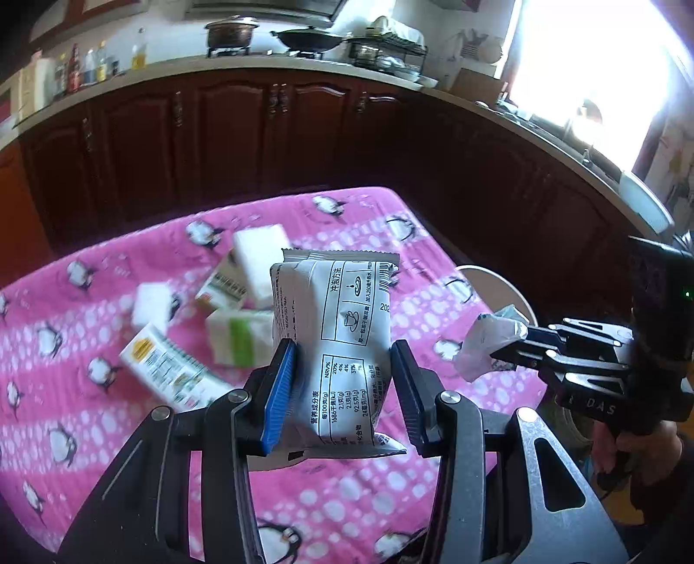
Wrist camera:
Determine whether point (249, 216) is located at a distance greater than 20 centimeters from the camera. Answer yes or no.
yes
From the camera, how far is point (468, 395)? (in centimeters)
26.8 centimeters
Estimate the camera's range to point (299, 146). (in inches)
45.5 inches
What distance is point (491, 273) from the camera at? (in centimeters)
58.8 centimeters
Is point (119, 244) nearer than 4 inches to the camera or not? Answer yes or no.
no
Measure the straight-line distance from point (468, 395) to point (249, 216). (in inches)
14.4 inches
